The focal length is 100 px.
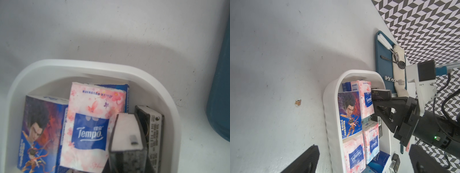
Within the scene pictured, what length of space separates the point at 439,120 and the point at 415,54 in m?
0.579

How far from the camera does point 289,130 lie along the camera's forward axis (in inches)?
6.47

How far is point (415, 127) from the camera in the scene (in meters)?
0.166

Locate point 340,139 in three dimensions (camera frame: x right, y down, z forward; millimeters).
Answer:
(-6, 77, 149)

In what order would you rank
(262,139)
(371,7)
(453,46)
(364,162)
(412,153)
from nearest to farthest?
(412,153) → (262,139) → (364,162) → (371,7) → (453,46)

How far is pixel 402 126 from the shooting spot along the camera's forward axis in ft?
0.550

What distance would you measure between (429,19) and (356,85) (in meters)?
0.471

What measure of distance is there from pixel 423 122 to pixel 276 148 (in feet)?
0.809

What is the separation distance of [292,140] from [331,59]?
161mm

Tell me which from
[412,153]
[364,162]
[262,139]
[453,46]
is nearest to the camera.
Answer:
[412,153]

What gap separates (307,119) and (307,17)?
17.6cm

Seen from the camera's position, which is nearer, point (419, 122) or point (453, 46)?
point (419, 122)

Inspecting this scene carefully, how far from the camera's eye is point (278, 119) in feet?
0.515

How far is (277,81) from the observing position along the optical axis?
0.526 ft

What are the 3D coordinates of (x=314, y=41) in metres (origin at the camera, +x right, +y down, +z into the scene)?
(-0.059, -0.082, 0.201)

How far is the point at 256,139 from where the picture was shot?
0.141 m

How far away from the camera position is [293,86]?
0.566 feet

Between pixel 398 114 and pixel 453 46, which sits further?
pixel 453 46

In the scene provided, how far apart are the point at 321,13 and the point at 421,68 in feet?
0.734

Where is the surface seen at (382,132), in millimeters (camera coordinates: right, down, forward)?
(108, 123, 260)

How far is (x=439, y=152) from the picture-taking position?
1.782ft

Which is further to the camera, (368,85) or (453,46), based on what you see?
(453,46)

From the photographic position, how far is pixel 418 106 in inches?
6.68
